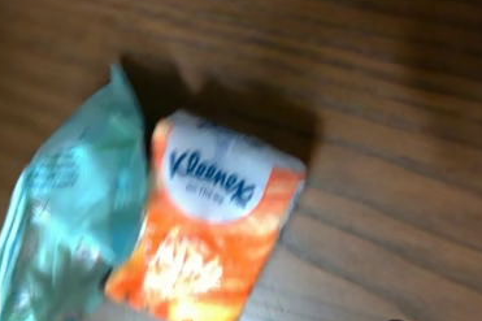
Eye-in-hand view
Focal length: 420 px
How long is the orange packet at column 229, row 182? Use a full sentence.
The longest side of the orange packet at column 229, row 182 is approximately 7.2 centimetres.
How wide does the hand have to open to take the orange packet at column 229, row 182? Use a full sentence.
The real width of the orange packet at column 229, row 182 is roughly 4.3 centimetres.
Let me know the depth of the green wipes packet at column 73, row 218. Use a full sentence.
The camera sees the green wipes packet at column 73, row 218 at a depth of 13.3 centimetres.
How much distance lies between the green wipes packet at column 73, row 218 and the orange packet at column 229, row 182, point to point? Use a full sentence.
The estimated distance from the orange packet at column 229, row 182 to the green wipes packet at column 73, row 218 is 5.1 centimetres.
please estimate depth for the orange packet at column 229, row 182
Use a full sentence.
In this image, the depth of the orange packet at column 229, row 182 is roughly 13.6 centimetres.
